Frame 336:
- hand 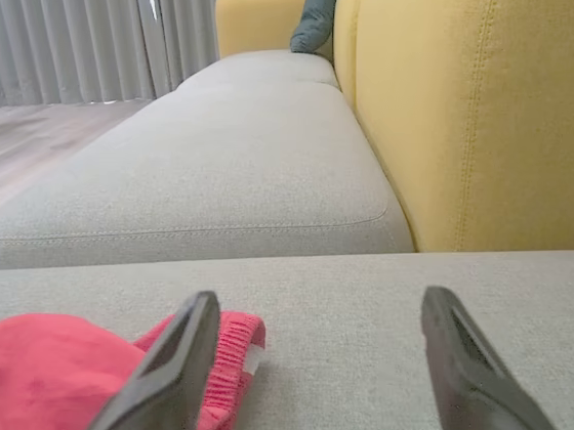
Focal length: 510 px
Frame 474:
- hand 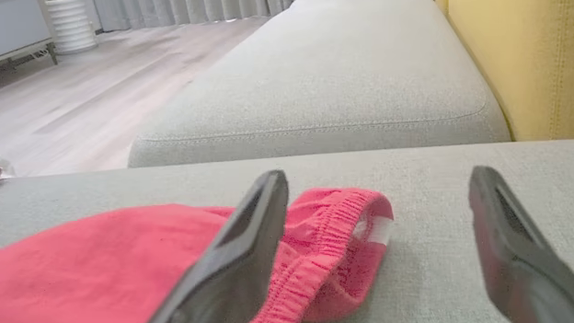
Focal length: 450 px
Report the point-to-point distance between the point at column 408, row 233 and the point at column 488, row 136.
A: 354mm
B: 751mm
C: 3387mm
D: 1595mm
A
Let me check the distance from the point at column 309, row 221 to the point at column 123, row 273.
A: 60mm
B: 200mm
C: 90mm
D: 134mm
C
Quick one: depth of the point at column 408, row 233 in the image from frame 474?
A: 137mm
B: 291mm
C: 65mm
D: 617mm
B
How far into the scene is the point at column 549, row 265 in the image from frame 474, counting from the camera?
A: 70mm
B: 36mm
A
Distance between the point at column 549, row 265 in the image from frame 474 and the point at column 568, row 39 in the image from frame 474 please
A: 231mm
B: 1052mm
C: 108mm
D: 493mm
D
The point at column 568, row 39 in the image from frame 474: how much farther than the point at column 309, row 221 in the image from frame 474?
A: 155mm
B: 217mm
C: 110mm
B
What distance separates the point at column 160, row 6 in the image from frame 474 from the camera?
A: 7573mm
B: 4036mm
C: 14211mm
B
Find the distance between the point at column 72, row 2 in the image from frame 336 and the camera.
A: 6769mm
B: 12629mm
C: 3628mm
C
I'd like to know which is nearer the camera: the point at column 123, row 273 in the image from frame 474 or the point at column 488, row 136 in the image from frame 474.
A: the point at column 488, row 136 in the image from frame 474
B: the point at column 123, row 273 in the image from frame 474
B
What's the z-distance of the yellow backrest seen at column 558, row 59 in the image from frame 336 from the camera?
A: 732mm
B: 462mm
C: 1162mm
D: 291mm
B
